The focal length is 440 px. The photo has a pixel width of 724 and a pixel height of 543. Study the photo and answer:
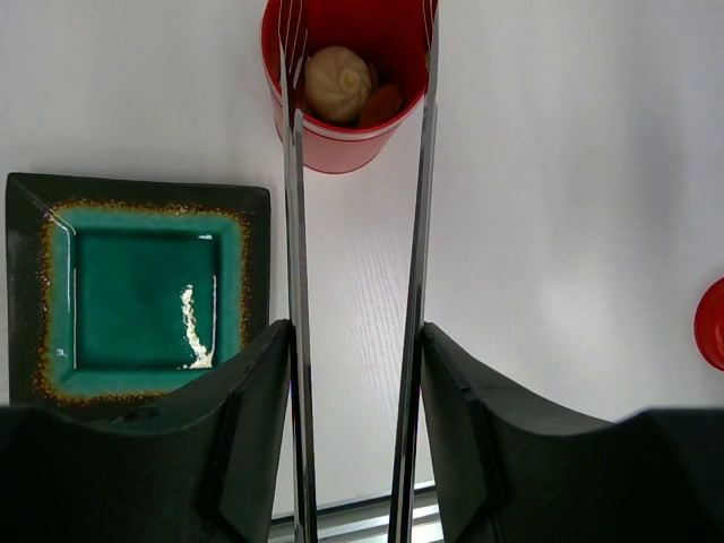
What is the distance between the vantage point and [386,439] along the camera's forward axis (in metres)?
0.43

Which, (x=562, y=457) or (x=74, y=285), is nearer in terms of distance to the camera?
(x=562, y=457)

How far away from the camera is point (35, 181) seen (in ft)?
1.13

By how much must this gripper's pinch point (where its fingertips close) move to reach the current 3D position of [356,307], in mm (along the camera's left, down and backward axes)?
(5, 10, -269)

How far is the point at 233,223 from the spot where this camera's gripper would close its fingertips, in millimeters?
265

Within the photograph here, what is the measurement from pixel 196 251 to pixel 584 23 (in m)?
0.43

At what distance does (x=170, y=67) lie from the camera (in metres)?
0.38

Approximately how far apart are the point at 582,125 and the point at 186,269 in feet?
1.33

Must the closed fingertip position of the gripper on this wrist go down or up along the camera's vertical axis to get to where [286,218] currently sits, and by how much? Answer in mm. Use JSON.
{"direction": "up", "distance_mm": 70}

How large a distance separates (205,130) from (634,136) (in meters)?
0.42

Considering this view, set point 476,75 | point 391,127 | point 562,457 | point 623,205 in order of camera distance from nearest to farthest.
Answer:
1. point 562,457
2. point 391,127
3. point 476,75
4. point 623,205

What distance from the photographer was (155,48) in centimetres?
37.6

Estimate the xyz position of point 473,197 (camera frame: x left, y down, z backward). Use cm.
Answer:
(-10.6, -7.6, -42.8)

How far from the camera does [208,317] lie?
389 mm

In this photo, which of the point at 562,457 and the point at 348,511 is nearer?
the point at 562,457

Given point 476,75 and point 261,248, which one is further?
point 476,75

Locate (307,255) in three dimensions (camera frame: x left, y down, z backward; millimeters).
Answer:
(52, -19, -406)

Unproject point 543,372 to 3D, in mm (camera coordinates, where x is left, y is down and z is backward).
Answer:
(-185, 100, -452)

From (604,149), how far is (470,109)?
0.489 ft

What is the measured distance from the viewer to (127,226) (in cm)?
37.1

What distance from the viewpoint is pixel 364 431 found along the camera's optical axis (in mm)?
428

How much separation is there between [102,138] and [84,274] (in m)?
0.12

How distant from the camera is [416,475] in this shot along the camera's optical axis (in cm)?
44.0

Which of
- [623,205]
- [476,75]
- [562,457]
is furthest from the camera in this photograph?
[623,205]

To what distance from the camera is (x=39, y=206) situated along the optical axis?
35.1 centimetres

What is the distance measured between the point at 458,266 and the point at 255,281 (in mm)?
193

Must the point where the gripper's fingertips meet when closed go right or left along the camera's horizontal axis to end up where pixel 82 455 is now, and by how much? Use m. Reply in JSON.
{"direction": "left", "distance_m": 0.025}
